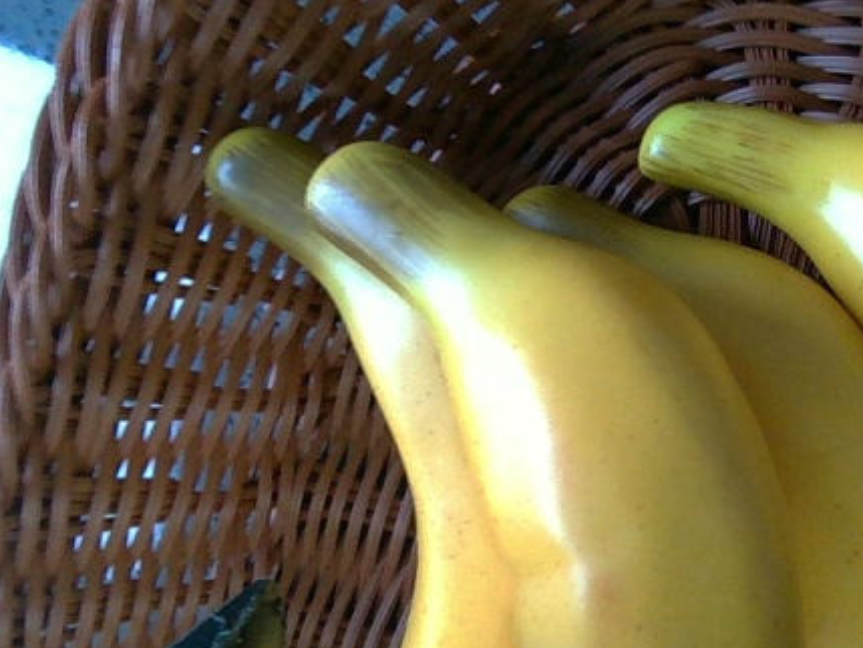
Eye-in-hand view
Input: By how much, and which way, is the wicker basket located at (x=171, y=437) off to the side of the gripper? Tell me briefly.
Output: From here, 3.2 inches to the left.
Input: How much approach distance remains between the fingertips and the wicker basket located at (x=171, y=437)? Tell me briefly.
Output: Around 2.4 inches forward.
